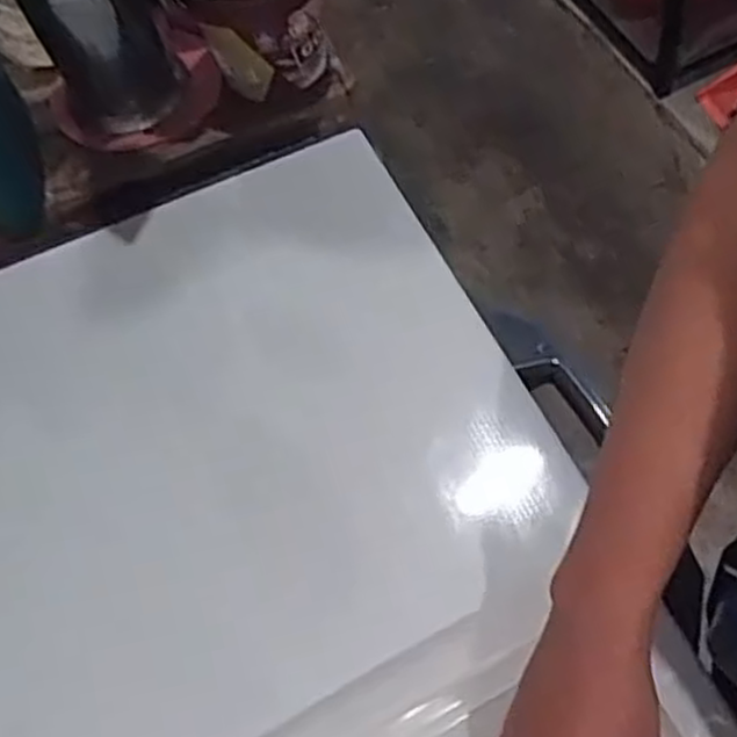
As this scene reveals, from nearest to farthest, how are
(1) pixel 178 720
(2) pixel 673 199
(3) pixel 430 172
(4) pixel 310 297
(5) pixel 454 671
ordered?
(5) pixel 454 671 < (1) pixel 178 720 < (4) pixel 310 297 < (2) pixel 673 199 < (3) pixel 430 172

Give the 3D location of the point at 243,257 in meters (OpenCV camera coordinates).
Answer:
(-0.104, -0.097, 0.800)

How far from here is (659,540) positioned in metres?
0.47

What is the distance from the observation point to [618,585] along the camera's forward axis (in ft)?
1.59

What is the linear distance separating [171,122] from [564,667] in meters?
0.66

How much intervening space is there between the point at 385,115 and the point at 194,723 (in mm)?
1555

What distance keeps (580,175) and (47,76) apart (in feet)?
3.75

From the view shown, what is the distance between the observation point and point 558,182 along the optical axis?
1.82 metres

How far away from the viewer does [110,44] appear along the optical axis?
91.6cm

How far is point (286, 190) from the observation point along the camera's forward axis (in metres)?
0.84

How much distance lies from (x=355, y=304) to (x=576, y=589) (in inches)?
13.55

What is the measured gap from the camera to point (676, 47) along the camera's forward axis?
1.89 metres

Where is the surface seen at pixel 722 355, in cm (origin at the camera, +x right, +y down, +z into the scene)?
(18.5, -0.6, 44.3)

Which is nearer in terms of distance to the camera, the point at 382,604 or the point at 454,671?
the point at 454,671

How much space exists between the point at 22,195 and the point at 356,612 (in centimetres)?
50.5

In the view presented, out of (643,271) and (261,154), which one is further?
(643,271)

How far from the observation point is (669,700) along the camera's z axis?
599mm

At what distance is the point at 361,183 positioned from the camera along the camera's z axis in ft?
2.73

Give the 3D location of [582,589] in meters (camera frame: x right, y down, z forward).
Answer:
(0.121, 0.125, 0.498)

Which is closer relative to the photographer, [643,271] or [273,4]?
[273,4]

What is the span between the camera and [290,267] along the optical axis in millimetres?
791

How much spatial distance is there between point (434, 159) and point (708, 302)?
1.59 metres

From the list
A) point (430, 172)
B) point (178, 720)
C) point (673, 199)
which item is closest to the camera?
point (178, 720)
